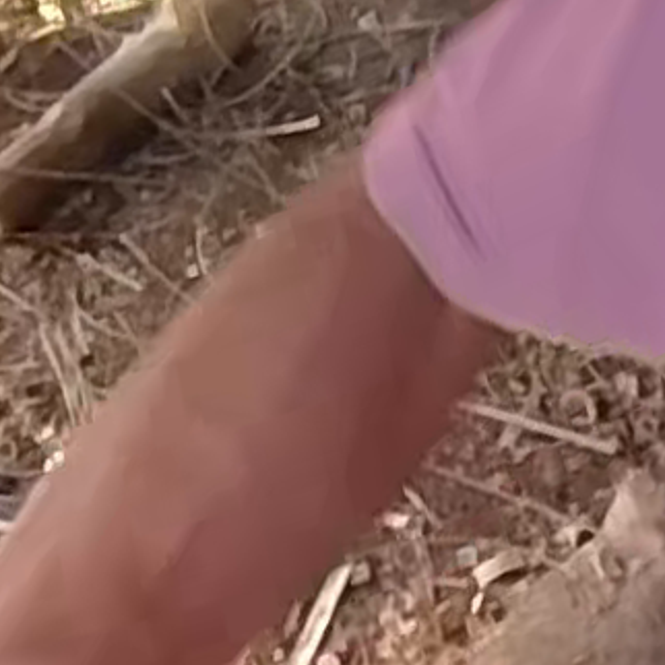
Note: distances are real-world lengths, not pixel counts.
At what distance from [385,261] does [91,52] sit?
3.447 ft

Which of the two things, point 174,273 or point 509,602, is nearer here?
point 509,602

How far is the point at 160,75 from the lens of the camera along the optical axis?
1.29 metres

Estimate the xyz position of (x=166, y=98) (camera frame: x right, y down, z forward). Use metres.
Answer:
(-0.151, -0.213, 1.298)

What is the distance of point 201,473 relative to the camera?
1.160ft

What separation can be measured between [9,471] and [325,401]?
0.70 meters

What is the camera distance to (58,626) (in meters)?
0.33

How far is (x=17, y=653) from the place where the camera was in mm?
328

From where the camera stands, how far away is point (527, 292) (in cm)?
37.0

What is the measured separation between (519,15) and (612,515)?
65.3cm

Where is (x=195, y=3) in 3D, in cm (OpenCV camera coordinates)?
(-13.0, -31.0, 134.0)

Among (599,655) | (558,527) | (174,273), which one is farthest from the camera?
(174,273)

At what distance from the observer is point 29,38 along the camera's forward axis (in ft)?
4.71

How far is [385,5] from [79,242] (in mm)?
412

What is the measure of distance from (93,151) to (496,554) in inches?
21.01

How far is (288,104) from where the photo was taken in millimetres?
1340

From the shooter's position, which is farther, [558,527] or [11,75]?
[11,75]

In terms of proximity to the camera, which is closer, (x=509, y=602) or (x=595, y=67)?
(x=595, y=67)

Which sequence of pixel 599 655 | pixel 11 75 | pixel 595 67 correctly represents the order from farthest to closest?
pixel 11 75, pixel 599 655, pixel 595 67

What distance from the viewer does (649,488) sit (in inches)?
38.45

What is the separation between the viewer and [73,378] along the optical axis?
1113 mm

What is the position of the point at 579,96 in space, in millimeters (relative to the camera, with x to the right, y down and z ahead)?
(59, -57, 345)

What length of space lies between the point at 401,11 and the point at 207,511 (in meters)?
1.12
